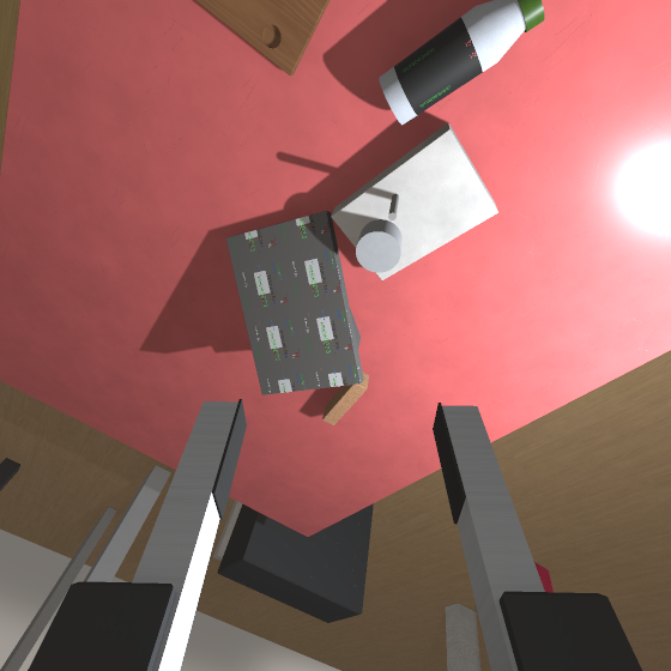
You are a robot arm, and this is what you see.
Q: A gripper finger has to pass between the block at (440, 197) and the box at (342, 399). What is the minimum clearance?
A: 17.3 centimetres.
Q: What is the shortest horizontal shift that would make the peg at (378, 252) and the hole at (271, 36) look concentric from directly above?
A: 20.8 centimetres.
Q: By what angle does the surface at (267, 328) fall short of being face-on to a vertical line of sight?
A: 28 degrees.
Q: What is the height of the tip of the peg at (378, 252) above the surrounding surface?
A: 3.0 centimetres.
